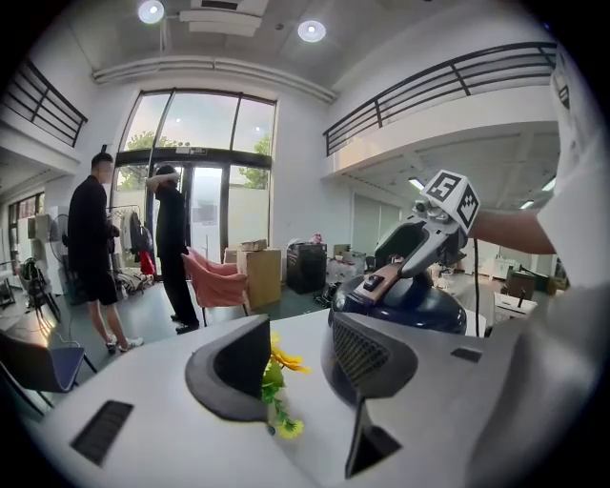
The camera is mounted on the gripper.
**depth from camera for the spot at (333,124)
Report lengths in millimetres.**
3174

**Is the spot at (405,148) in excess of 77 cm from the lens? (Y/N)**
Y

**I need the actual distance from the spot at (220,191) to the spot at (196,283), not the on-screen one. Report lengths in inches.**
83.1

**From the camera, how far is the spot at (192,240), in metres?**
2.522

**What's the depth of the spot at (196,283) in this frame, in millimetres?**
1311

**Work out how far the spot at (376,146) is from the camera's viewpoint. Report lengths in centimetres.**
201.8

